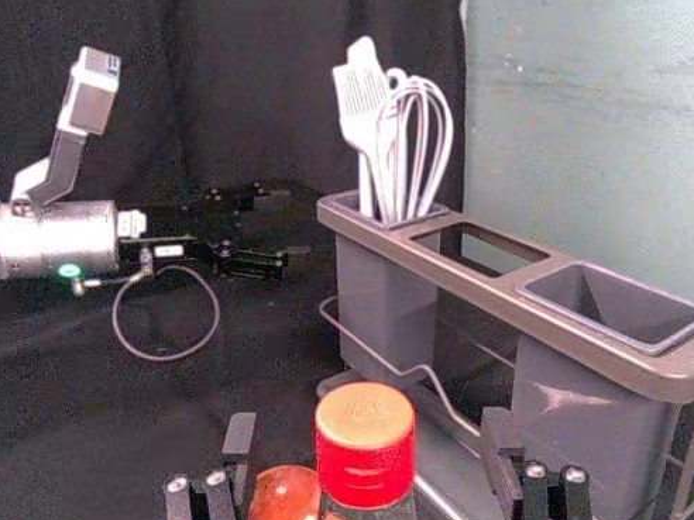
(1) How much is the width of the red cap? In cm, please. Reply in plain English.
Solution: The width across the red cap works out to 2.7 centimetres.
